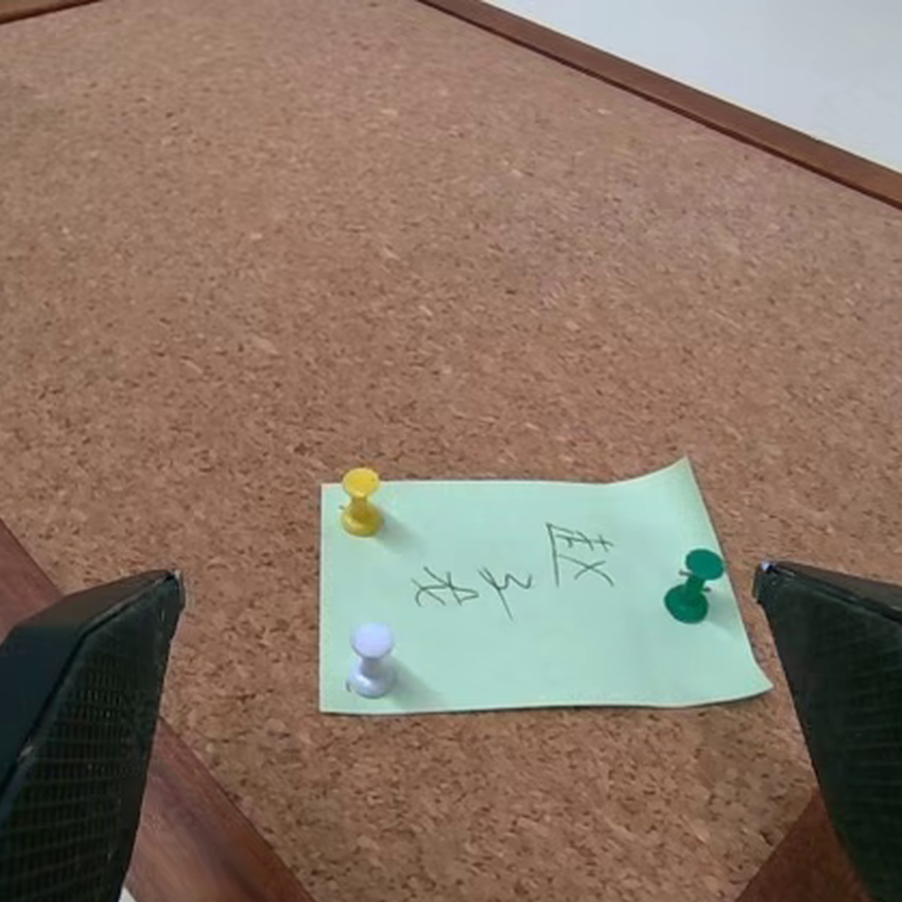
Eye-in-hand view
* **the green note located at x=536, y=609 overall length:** 3.0 inches.
